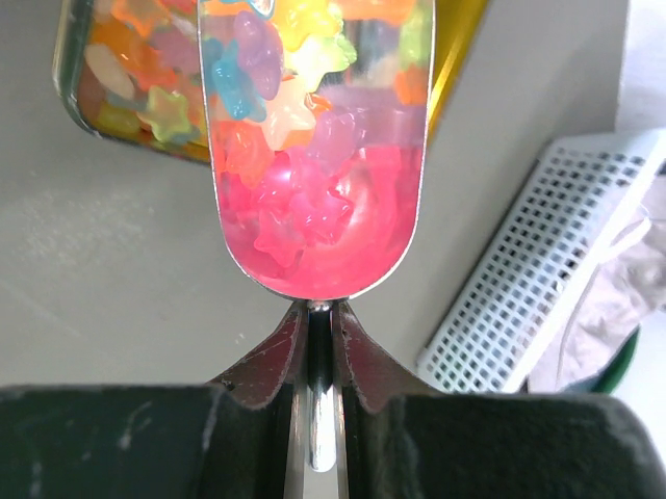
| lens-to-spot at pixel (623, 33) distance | 39.7 cm |
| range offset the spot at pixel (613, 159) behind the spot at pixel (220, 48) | 22.3 cm |
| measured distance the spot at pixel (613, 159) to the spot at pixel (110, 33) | 36.0 cm |
